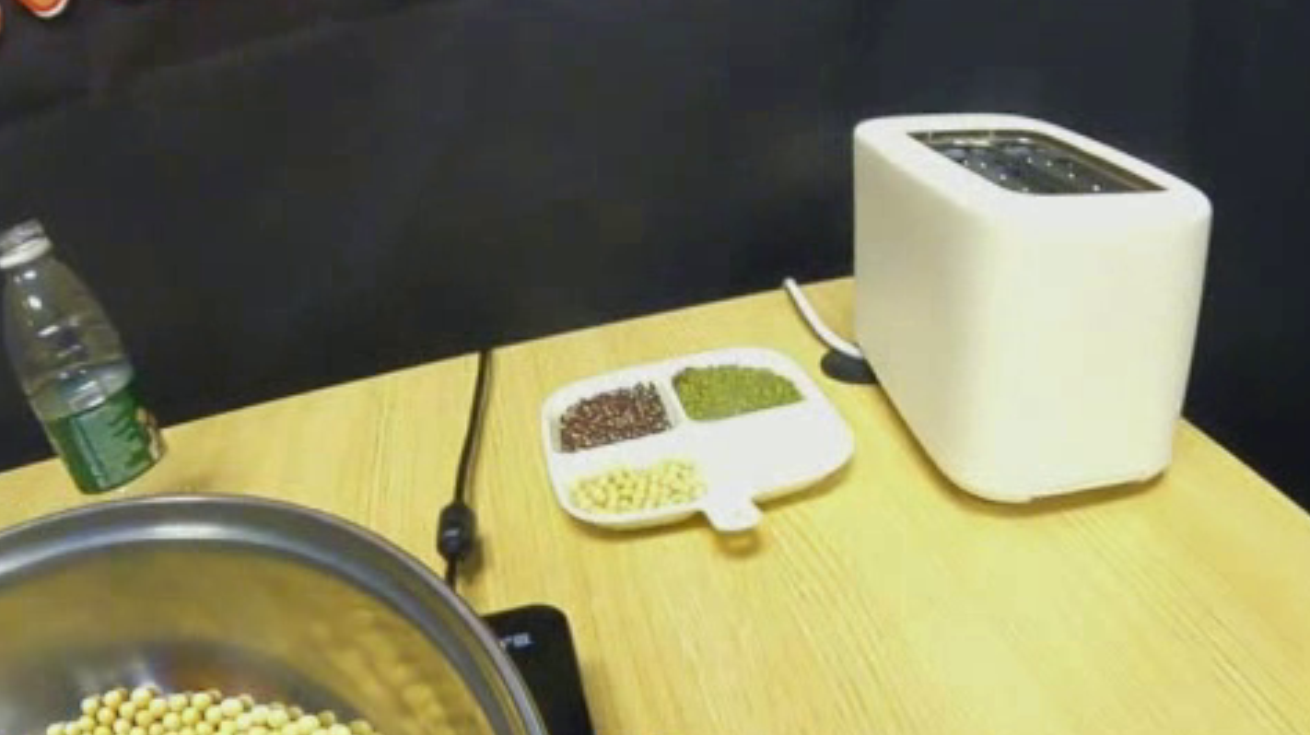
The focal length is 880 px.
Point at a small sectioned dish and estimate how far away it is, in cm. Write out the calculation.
Location: (648, 465)
Endpoints: (549, 473), (845, 419)
Size in the image = sqrt((845 - 549)**2 + (473 - 419)**2) = 301 px
True size ~ 16.4 cm
Depth = focal length * true size / size in the image = 880 * 16.4 / 301 = 47.9 cm
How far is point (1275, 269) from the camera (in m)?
0.660
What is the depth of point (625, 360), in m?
0.610
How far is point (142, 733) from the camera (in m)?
0.244
